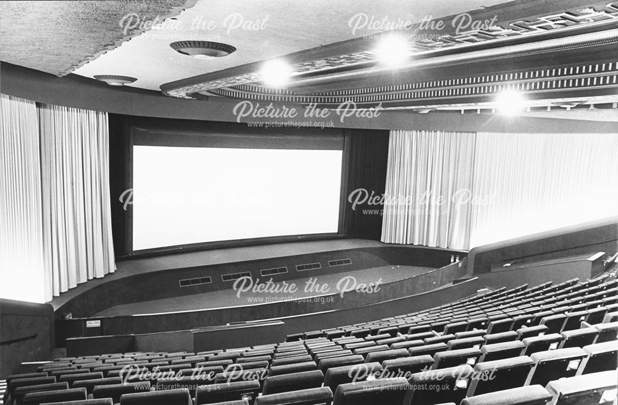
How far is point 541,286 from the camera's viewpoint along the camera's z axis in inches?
389

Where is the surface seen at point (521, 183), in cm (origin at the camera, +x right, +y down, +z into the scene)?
(638, -57, 1510)

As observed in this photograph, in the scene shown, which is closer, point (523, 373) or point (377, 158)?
point (523, 373)

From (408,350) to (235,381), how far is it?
1.87 metres

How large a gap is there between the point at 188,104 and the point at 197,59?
5.48m

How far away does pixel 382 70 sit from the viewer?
780 cm

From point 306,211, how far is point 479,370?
12948 mm

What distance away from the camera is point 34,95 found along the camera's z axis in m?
8.44

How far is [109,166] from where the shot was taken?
1199cm

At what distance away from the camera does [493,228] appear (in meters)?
15.6

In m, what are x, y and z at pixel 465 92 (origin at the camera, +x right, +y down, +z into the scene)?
(2.83, -2.00, 9.14)

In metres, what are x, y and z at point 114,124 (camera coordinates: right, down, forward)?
(-4.71, -1.88, 12.17)

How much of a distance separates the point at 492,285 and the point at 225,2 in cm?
999

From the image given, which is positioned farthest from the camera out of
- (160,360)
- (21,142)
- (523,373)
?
(21,142)

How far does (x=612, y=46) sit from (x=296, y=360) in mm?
4883

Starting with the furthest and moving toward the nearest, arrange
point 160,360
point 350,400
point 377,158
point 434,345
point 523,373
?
1. point 377,158
2. point 160,360
3. point 434,345
4. point 523,373
5. point 350,400

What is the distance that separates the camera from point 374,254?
1614cm

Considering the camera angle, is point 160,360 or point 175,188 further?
point 175,188

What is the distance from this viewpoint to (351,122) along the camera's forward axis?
15.1 meters

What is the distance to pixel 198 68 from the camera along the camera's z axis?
805cm

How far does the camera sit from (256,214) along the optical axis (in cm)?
1516

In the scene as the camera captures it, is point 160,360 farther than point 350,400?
Yes

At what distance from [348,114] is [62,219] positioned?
830cm
